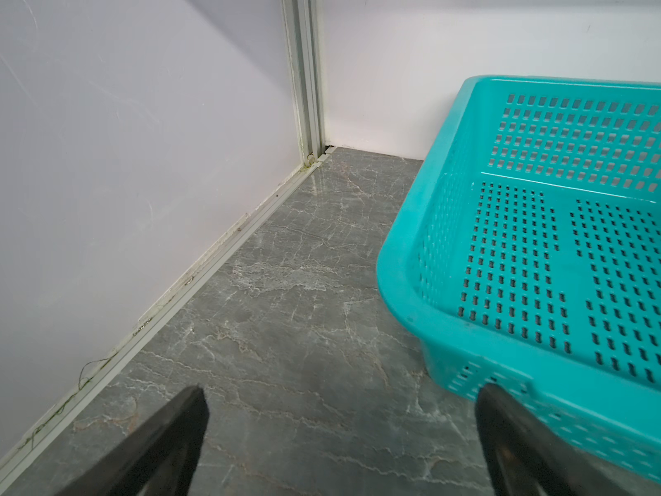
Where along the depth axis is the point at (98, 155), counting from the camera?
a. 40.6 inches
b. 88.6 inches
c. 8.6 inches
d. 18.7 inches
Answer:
c
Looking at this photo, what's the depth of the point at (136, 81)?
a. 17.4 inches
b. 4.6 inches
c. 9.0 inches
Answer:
c
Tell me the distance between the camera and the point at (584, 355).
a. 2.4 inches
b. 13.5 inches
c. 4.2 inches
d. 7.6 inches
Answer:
d
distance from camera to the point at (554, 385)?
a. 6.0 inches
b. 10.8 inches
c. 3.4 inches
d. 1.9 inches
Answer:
c
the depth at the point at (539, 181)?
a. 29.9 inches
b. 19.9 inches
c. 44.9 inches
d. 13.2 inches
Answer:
d
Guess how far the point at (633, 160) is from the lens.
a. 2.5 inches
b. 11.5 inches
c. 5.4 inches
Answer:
b
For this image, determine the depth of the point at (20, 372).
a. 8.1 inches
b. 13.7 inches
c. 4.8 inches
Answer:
a
